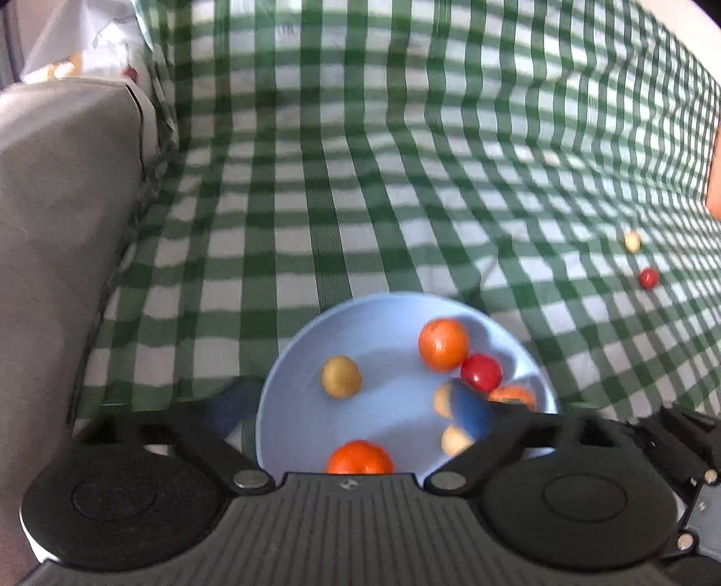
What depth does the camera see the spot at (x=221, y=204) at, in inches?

It's roughly 12.2 inches from the lens.

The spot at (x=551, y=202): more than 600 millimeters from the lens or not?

no

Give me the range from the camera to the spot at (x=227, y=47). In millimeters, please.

Roughly 313 millimeters from the viewpoint.

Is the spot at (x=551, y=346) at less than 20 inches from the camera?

yes

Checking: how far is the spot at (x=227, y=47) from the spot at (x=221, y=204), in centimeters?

Somewhere around 22.7 centimeters.

